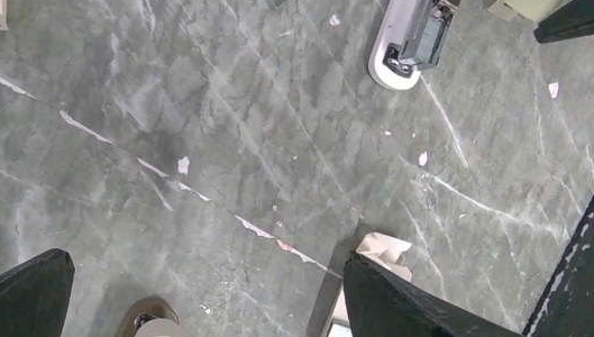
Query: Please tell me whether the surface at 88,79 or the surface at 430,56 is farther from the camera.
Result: the surface at 430,56
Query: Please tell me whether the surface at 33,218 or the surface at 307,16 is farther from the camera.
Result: the surface at 307,16
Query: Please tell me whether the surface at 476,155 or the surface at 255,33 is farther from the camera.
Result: the surface at 476,155
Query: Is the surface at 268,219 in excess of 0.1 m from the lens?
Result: yes
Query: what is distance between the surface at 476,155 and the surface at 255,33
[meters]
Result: 0.157 m
